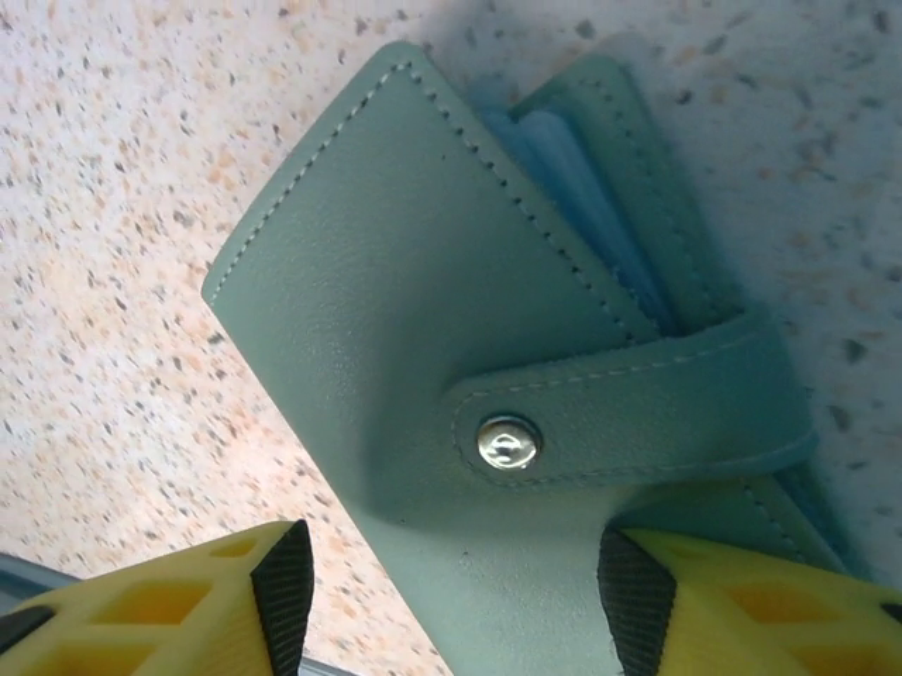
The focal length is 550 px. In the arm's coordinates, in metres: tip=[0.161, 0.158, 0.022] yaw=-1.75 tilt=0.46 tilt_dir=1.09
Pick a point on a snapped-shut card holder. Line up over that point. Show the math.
Snapped-shut card holder: at (381, 310)
Going straight down, the gripper lands at: (471, 534)
Gap right in the image ≈ -0.013 m
Gap up in the image ≈ 0.040 m
Image right, in the arm's axes = (cos(yaw), sin(yaw)) = (cos(-1.75), sin(-1.75)) = (-0.178, -0.984)
Image up, in the arm's axes = (-sin(yaw), cos(yaw)) = (0.984, -0.178)
Move = gap right × image right + gap up × image up = -0.013 × (-0.178, -0.984) + 0.040 × (0.984, -0.178) = (0.042, 0.006) m
Target = tip + move = (0.161, 0.158) + (0.042, 0.006) = (0.203, 0.164) m
Length of the move = √(0.042² + 0.006²) = 0.042 m
Lined up before moving (within 0.02 m)? 0.042 ≥ 0.02, so no
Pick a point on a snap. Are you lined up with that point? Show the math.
Snap: at (508, 441)
Going straight down, the gripper lands at: (471, 534)
Gap right in the image ≈ 0.008 m
Gap up in the image ≈ 0.022 m
Image right, in the arm's axes = (cos(yaw), sin(yaw)) = (cos(-1.75), sin(-1.75)) = (-0.178, -0.984)
Image up, in the arm's axes = (-sin(yaw), cos(yaw)) = (0.984, -0.178)
Move = gap right × image right + gap up × image up = 0.008 × (-0.178, -0.984) + 0.022 × (0.984, -0.178) = (0.020, -0.012) m
Target = tip + move = (0.161, 0.158) + (0.020, -0.012) = (0.181, 0.146) m
Length of the move = √(0.020² + (-0.012)²) = 0.023 m
Lined up (within 0.02 m)? 0.023 ≥ 0.02, so no
